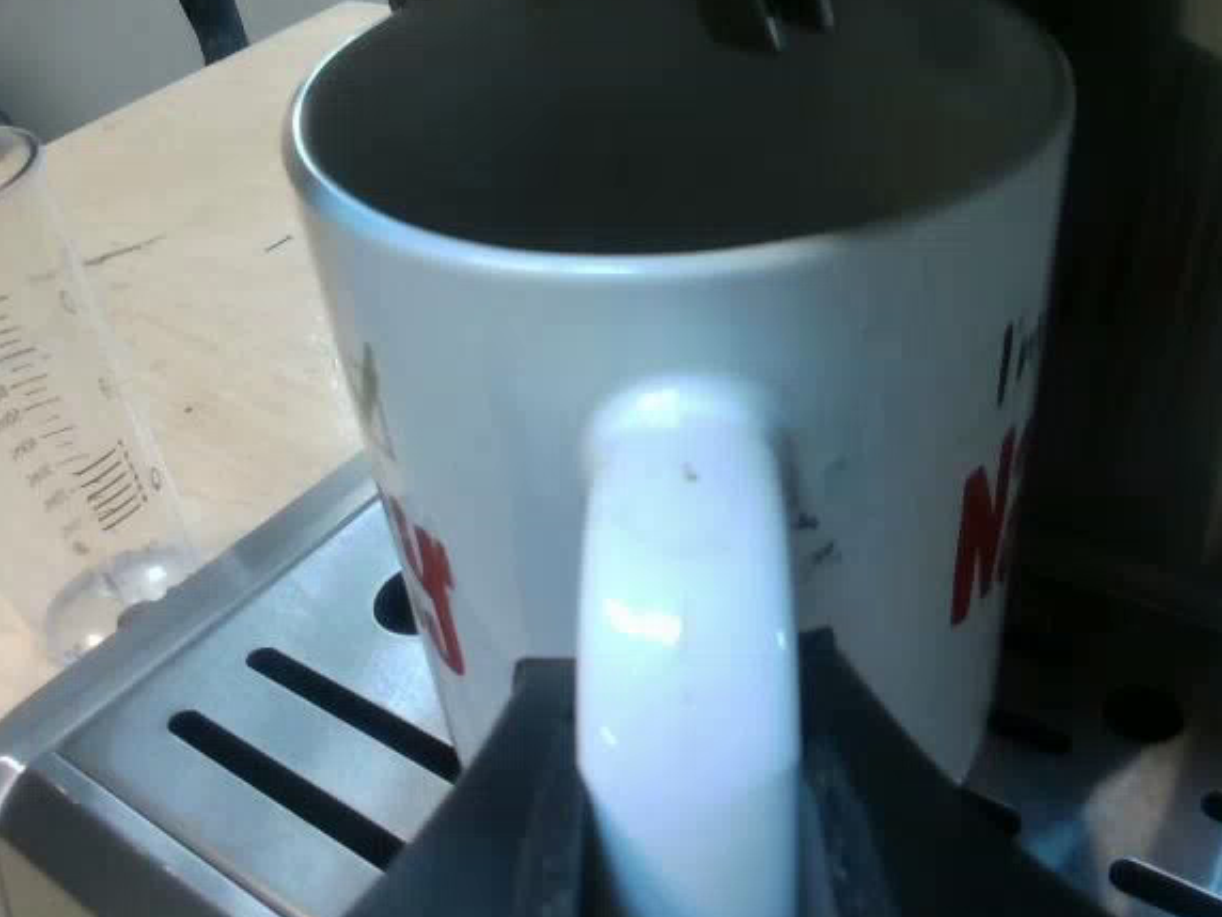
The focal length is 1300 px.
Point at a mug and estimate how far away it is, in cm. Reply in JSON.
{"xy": [688, 308], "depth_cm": 11.4}
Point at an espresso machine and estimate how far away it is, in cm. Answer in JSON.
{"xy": [1154, 791], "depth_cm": 17.6}
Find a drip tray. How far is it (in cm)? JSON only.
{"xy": [218, 779], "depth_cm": 19.6}
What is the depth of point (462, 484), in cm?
13.2
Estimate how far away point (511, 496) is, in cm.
12.9
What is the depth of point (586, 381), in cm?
11.7
